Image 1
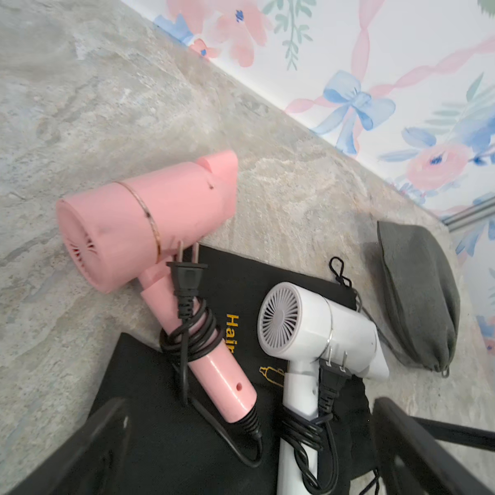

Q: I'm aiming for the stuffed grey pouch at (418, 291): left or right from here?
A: right
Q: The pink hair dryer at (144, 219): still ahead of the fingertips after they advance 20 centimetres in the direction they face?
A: no
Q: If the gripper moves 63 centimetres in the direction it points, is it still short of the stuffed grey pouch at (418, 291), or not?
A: no
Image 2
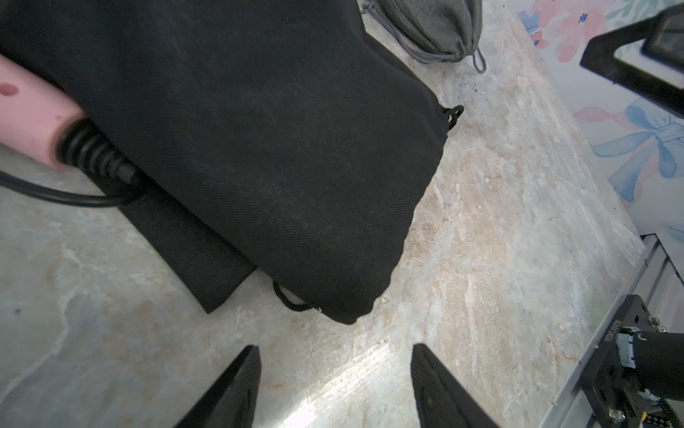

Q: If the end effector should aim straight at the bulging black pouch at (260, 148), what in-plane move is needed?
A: left 3.7 centimetres and up 6.4 centimetres
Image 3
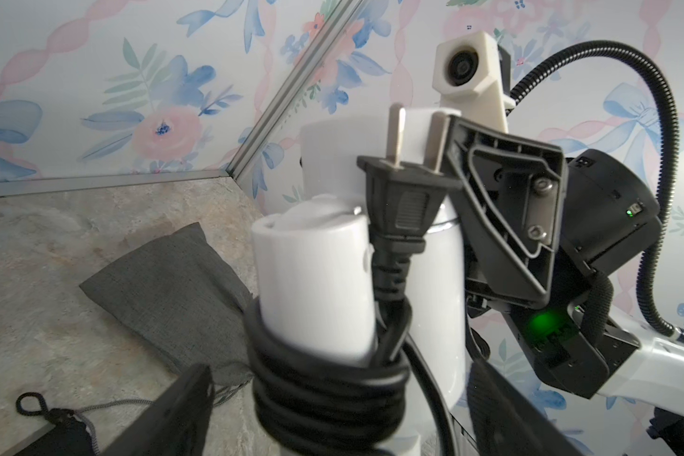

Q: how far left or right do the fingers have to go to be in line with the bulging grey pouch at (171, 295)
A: left 21.1 centimetres
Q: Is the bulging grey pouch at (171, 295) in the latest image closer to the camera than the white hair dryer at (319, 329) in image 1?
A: no
